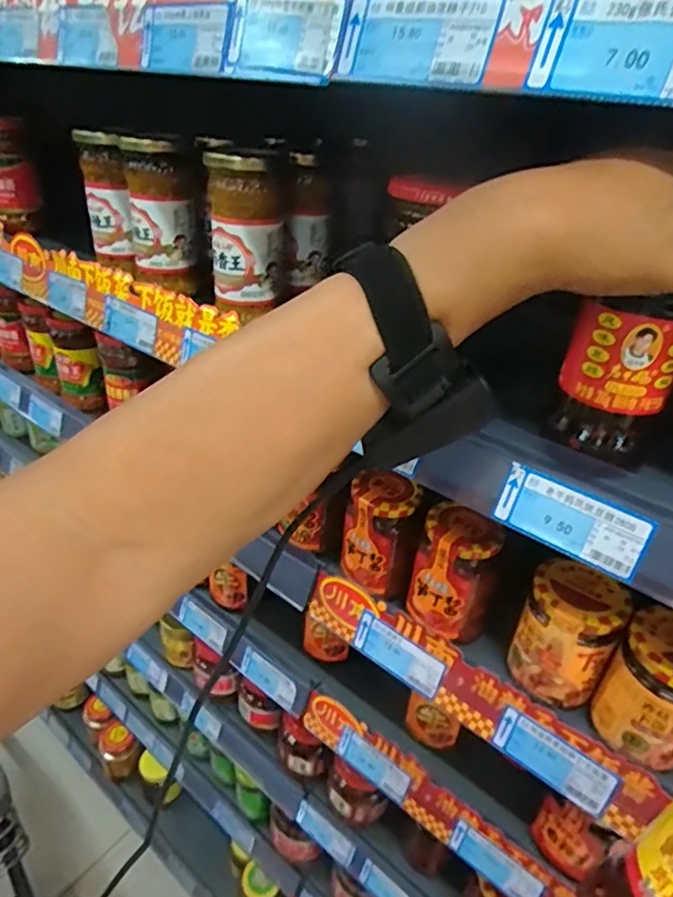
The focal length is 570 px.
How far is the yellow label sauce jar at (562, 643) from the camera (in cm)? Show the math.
Edges: (595, 570), (532, 697)
Actual size ≈ 10.4 cm
Apparent size = sqrt((595 - 532)^2 + (697 - 570)^2) = 142 px
Distance = focal length * actual size / apparent size = 570 * 10.4 / 142 = 41.7 cm
